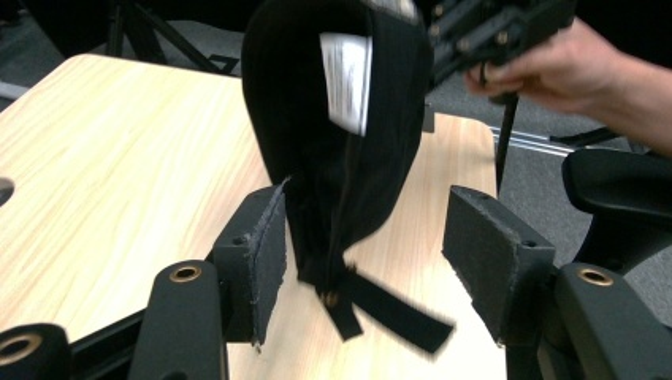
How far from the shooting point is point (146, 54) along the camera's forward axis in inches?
53.89

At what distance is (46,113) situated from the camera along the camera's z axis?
1.402 ft

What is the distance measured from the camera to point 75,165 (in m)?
0.38

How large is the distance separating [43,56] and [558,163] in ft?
7.67

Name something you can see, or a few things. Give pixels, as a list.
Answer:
- cap [333, 119]

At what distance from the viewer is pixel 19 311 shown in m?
0.28

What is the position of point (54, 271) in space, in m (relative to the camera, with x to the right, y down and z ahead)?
(-0.251, 0.072, 0.304)

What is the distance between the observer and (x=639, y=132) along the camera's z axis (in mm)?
302

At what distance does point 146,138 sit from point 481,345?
41.2 centimetres

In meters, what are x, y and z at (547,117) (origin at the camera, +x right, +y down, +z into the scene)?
(0.927, -0.318, 1.499)

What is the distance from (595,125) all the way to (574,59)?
1.58 metres

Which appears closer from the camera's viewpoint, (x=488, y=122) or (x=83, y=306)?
(x=83, y=306)

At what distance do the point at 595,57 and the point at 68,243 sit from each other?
1.527 feet

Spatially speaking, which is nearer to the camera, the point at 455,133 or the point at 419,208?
the point at 419,208

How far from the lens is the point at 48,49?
64.96 inches

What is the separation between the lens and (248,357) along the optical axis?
26.9cm

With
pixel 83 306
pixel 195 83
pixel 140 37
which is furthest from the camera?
pixel 140 37

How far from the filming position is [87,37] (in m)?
1.27
